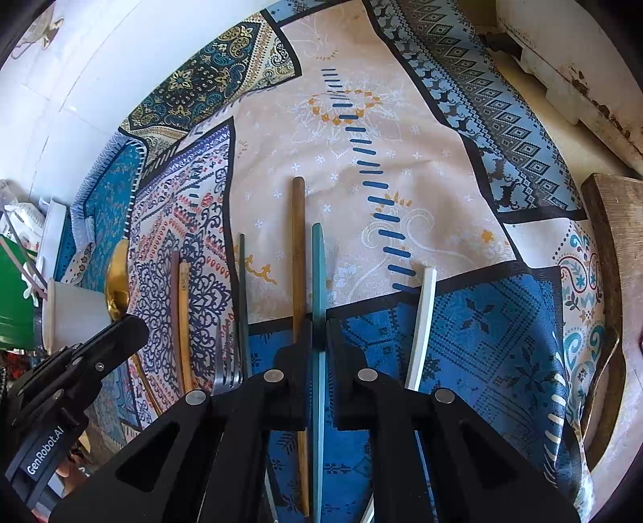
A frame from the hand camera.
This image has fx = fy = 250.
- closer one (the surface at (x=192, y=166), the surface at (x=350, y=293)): surface at (x=350, y=293)
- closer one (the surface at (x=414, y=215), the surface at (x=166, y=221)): surface at (x=414, y=215)
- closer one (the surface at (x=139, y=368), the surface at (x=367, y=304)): surface at (x=367, y=304)
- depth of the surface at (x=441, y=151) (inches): 4.8
